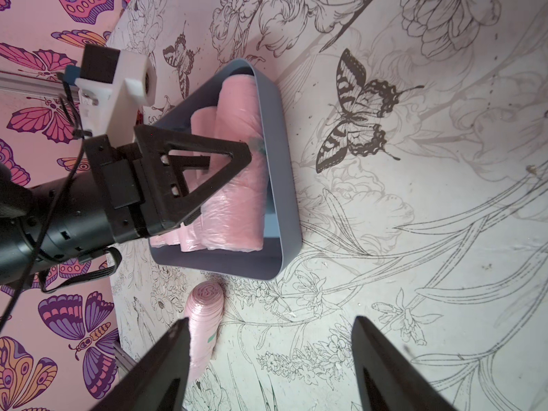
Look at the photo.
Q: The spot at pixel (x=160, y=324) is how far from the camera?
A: 48.3 centimeters
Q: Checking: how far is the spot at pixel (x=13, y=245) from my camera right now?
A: 14.5 centimeters
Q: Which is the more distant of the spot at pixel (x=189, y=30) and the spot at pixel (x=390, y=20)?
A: The spot at pixel (x=189, y=30)
